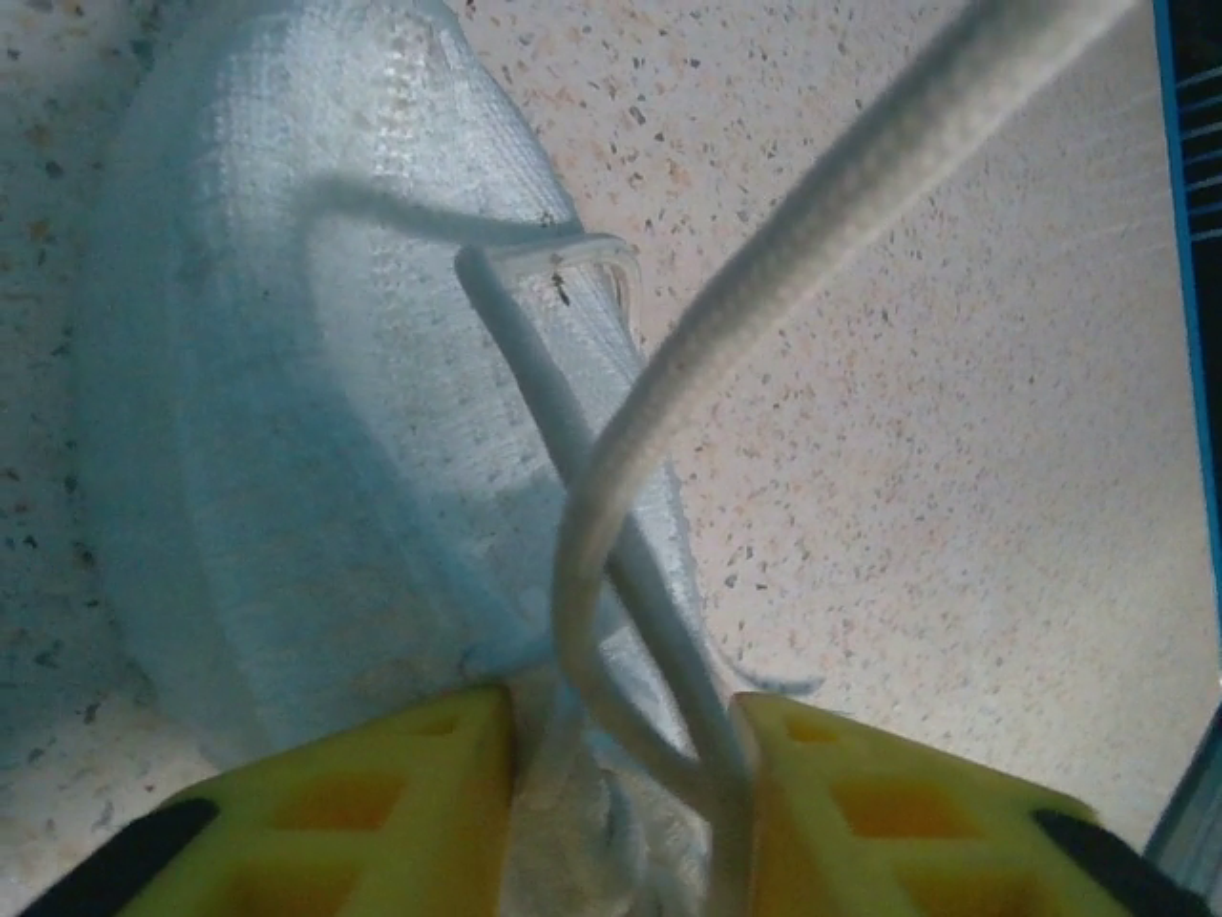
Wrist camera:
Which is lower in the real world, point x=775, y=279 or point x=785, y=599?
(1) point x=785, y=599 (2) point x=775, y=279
1
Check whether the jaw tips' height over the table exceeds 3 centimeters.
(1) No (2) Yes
2
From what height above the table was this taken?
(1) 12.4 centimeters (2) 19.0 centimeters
1
